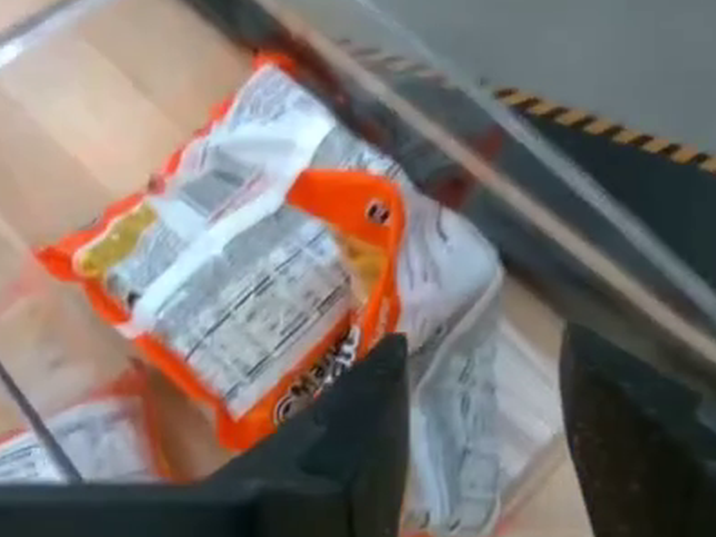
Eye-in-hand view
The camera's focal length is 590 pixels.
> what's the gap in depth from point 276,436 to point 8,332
205 mm
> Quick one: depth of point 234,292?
245 mm
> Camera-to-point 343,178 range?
230 mm
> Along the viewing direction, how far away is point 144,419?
240 mm
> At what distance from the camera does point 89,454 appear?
221 mm
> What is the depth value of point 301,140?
247 mm
